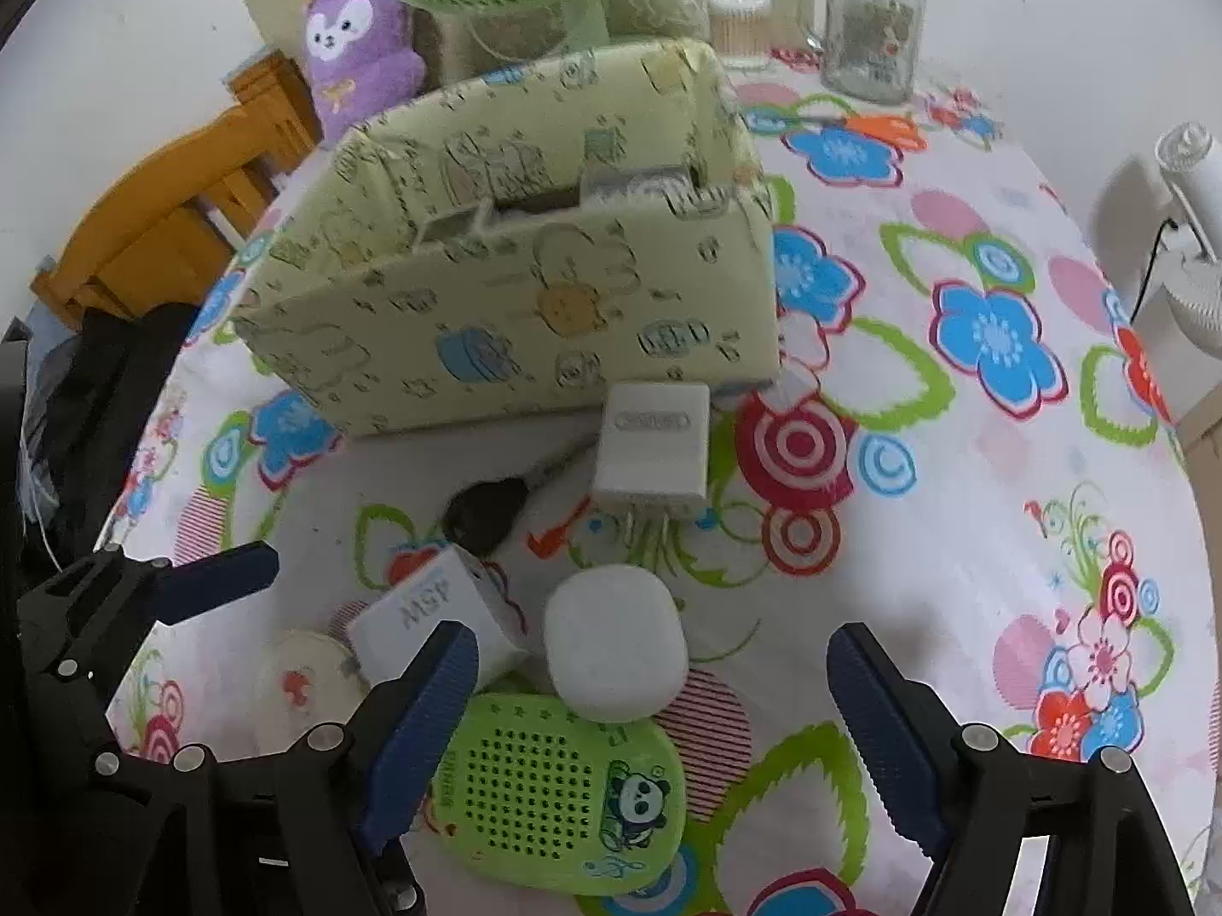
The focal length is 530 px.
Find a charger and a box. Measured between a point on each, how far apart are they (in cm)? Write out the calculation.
Charger: at (653, 440), depth: about 18.5 cm
Box: at (430, 285), depth: about 14.3 cm
Gap across the image: about 8.2 cm
Depth gap = 18.5 - 14.3 = 4.2 cm
Distance = sqrt(gap across the image^2 + depth gap^2) = sqrt(8.2^2 + 4.2^2) = 9.2 cm
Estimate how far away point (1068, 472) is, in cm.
18.3
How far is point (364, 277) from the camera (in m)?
0.137
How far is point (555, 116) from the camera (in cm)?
21.7
